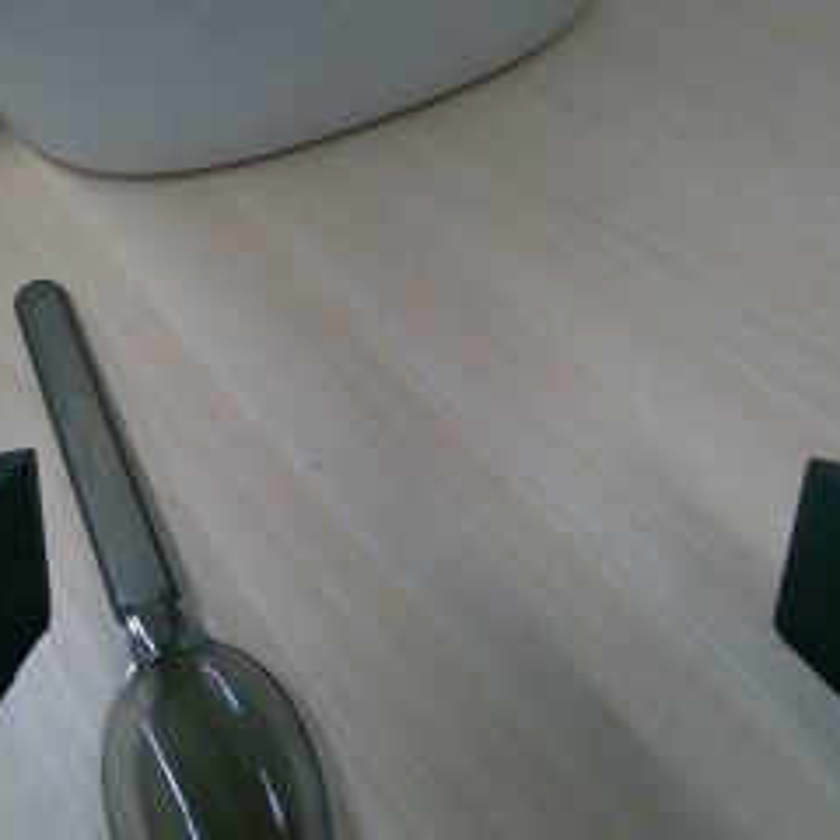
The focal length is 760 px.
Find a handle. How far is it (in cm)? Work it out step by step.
Position in the image: (82, 407)
Endpoints: (63, 457), (123, 437)
Apparent span = sqrt((123 - 63)**2 + (457 - 437)**2) = 63 px
Real span ~ 1.2 cm
Distance = focal length * real span / apparent span = 760 * 1.2 / 63 = 14.5 cm
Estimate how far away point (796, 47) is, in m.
0.197
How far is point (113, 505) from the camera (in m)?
0.136
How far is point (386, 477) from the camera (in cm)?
14.2
